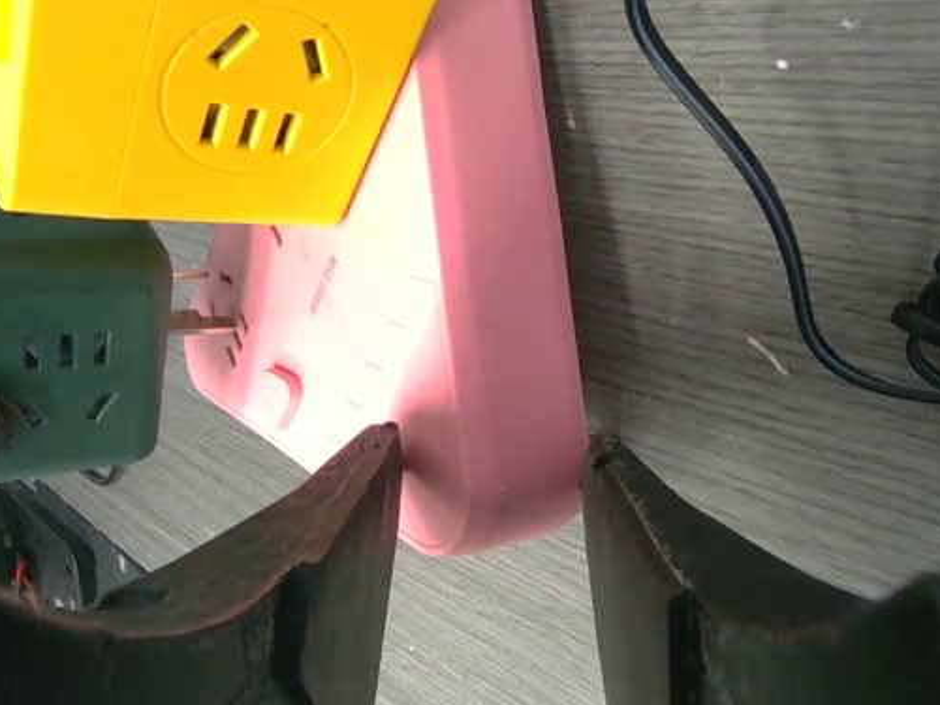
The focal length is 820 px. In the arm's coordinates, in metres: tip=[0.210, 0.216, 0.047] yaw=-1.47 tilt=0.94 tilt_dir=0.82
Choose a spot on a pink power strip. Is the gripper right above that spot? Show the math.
Pink power strip: at (401, 307)
Spot straight below the gripper: (488, 452)
Offset right in the picture ≈ -0.014 m
Offset up in the picture ≈ 0.027 m
Picture right, in the arm's axes = (cos(yaw), sin(yaw)) = (cos(-1.47), sin(-1.47)) = (0.101, -0.995)
Picture up, in the arm's axes = (-sin(yaw), cos(yaw)) = (0.995, 0.101)
Move = offset right · picture right + offset up · picture up = -0.014 · (0.101, -0.995) + 0.027 · (0.995, 0.101) = (0.025, 0.017) m
New position = tip + move = (0.210, 0.216) + (0.025, 0.017) = (0.235, 0.233) m
Distance to move = √(0.025² + 0.017²) = 0.030 m
Lined up (within 0.02 m)? 0.030 ≥ 0.02, so no
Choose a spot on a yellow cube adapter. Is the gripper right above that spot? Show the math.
Yellow cube adapter: at (190, 25)
Spot straight below the gripper: (488, 452)
Offset right in the picture ≈ -0.018 m
Offset up in the picture ≈ 0.071 m
Picture right, in the arm's axes = (cos(yaw), sin(yaw)) = (cos(-1.47), sin(-1.47)) = (0.101, -0.995)
Picture up, in the arm's axes = (-sin(yaw), cos(yaw)) = (0.995, 0.101)
Move = offset right · picture right + offset up · picture up = -0.018 · (0.101, -0.995) + 0.071 · (0.995, 0.101) = (0.069, 0.025) m
New position = tip + move = (0.210, 0.216) + (0.069, 0.025) = (0.279, 0.241) m
Distance to move = √(0.069² + 0.025²) = 0.073 m
Lined up (within 0.02 m)? 0.073 ≥ 0.02, so no
